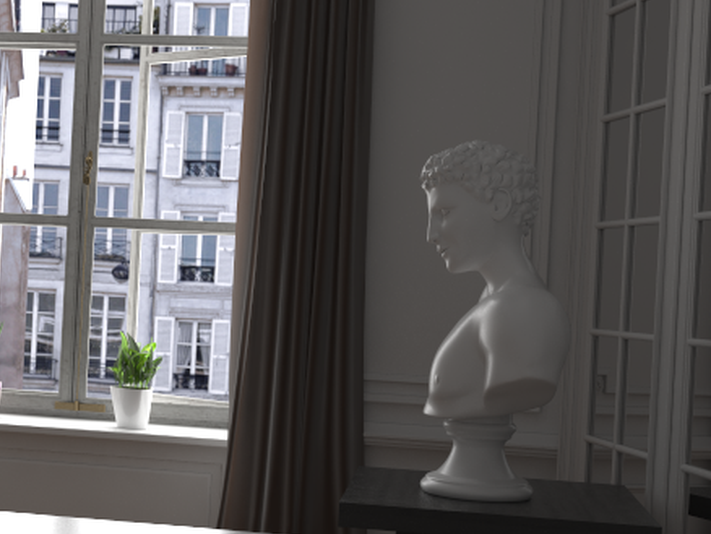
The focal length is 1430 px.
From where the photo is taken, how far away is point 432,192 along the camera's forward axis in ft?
12.4

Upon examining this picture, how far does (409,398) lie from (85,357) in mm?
1472

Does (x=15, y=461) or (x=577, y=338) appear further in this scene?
(x=15, y=461)

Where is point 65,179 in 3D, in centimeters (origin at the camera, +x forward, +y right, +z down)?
(856, -175, -53)

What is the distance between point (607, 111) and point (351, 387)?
3.97ft

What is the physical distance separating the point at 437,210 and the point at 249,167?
4.05ft

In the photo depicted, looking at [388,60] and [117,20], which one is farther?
[117,20]

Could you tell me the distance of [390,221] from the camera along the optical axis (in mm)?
4934

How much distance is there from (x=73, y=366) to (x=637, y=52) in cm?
256

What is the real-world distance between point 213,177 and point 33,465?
11.4ft

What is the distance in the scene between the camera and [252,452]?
15.8ft

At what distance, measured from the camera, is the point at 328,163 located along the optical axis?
4803 millimetres

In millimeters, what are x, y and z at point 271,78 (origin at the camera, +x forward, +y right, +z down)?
(4891, -286, -640)

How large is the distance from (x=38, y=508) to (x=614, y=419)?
2.23 m

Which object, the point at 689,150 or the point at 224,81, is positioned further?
the point at 224,81

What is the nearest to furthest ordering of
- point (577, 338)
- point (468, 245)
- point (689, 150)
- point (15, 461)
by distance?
point (468, 245) < point (689, 150) < point (577, 338) < point (15, 461)

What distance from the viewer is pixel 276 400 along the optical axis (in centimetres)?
483

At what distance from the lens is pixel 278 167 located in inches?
189

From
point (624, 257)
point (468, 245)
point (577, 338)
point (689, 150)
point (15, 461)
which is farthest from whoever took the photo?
point (15, 461)

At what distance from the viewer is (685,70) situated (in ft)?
13.2

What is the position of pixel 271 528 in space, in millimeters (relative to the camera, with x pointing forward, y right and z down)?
(4804, -281, 877)

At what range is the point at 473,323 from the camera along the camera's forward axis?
11.9 feet

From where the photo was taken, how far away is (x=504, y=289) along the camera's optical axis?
12.1 feet
